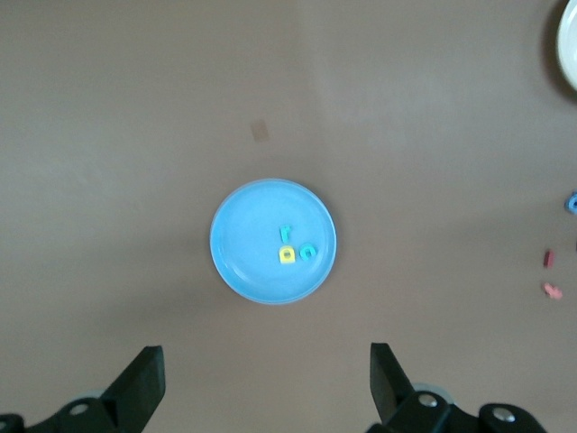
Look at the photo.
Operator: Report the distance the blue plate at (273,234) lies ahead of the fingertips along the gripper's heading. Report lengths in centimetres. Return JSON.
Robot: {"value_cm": 40.2}
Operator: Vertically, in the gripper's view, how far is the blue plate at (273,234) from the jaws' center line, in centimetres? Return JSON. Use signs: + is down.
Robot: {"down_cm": -0.4}
